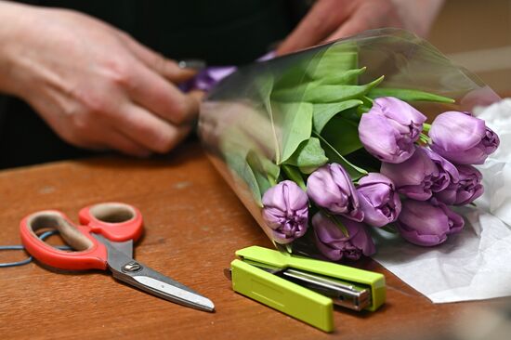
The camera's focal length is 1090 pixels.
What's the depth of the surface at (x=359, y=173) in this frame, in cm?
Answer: 90.6 cm
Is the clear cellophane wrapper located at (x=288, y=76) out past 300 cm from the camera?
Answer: no
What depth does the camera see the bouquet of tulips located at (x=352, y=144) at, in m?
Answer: 0.929 m
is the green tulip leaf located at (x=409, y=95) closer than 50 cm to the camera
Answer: no
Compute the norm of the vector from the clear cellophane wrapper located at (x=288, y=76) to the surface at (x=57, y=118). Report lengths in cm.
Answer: 37.2 cm
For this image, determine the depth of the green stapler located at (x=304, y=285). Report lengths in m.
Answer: 0.862 m
